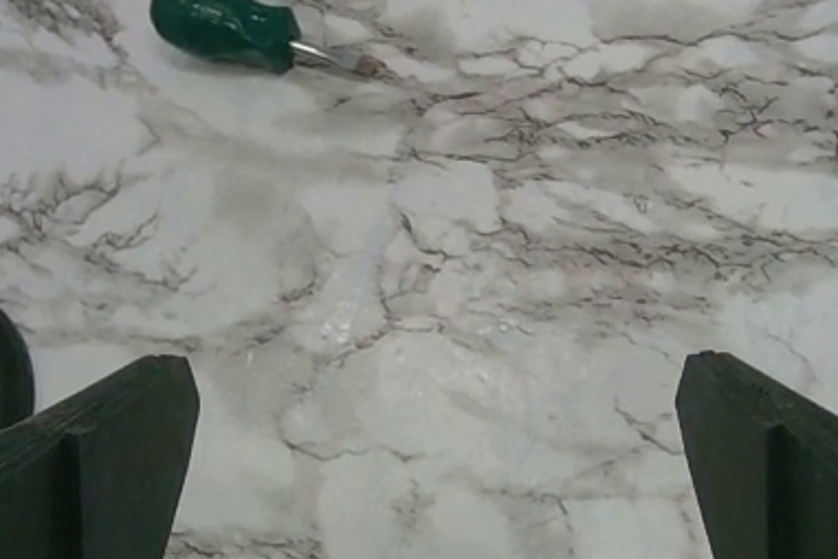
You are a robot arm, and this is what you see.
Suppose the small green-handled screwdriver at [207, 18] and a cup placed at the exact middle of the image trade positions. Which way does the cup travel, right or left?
left
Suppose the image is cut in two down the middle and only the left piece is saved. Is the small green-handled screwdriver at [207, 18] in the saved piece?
yes
